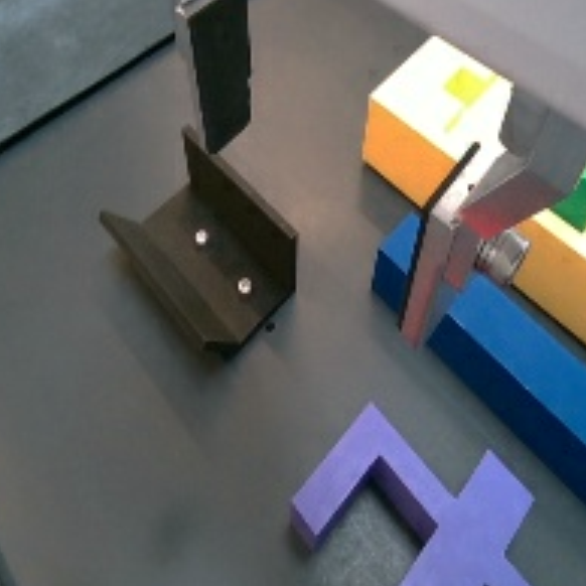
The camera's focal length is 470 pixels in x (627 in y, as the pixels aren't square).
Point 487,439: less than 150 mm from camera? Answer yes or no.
No.
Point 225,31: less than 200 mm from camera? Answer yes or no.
Yes.
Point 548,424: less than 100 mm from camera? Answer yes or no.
No.
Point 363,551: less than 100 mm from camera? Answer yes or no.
No.
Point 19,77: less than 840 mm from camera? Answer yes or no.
Yes.
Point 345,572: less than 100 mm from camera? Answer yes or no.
No.
